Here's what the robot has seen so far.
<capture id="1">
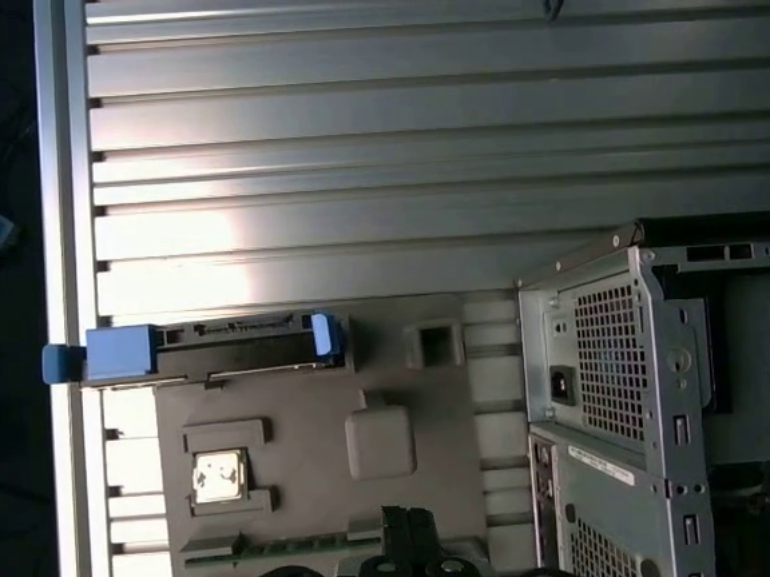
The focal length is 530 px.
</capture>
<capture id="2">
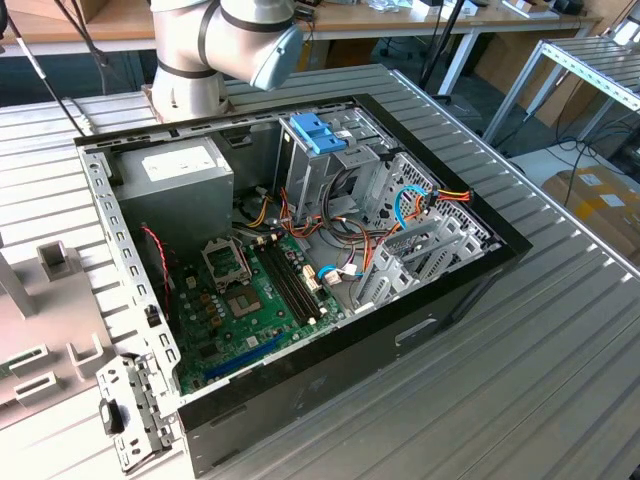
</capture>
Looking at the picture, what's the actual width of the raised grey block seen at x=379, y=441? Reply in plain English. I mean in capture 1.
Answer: It's about 2.8cm across.
